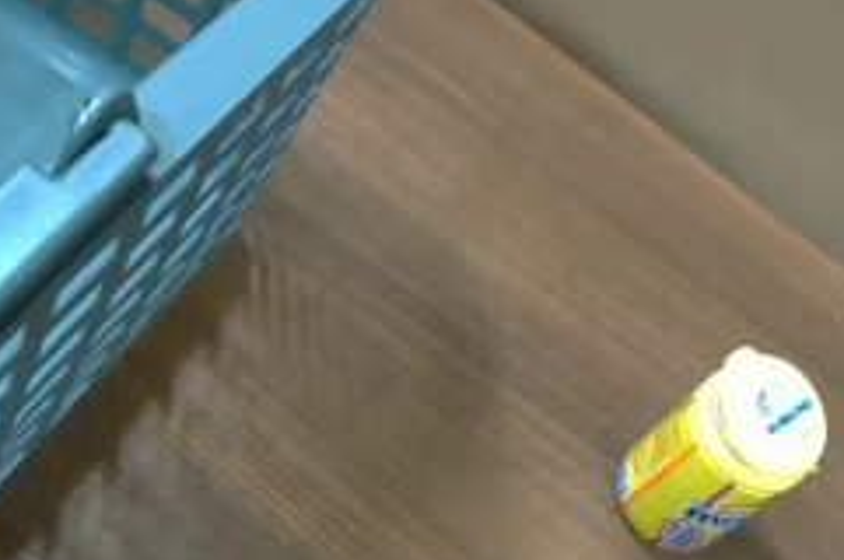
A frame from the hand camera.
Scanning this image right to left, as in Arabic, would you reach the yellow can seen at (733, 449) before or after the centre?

before

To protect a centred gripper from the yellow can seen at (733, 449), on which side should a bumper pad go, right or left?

right

